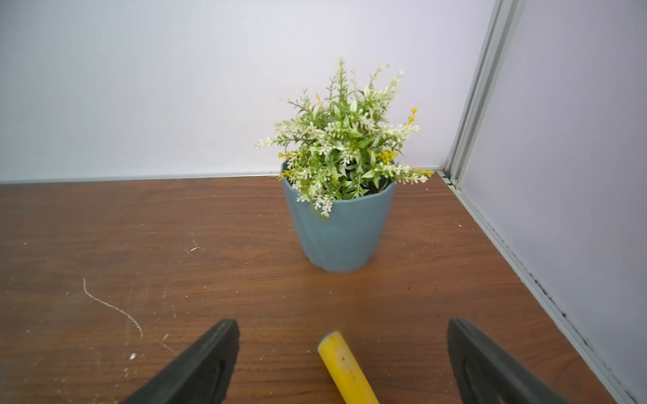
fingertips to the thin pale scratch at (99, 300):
34.5 cm
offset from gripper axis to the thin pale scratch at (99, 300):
left by 28.8 cm; down by 13.6 cm
